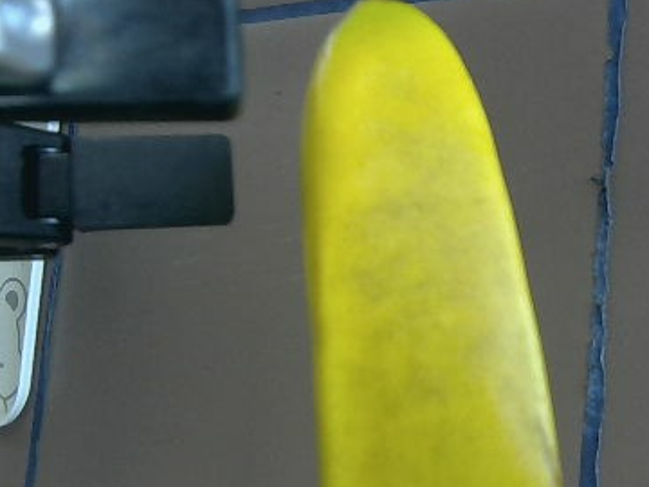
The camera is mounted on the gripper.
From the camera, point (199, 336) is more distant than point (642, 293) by 15.1 centimetres.
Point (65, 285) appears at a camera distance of 61.6 centimetres.
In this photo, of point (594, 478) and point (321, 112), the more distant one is point (594, 478).
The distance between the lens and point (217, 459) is 52.2 centimetres.
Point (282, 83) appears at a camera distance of 52.6 centimetres.
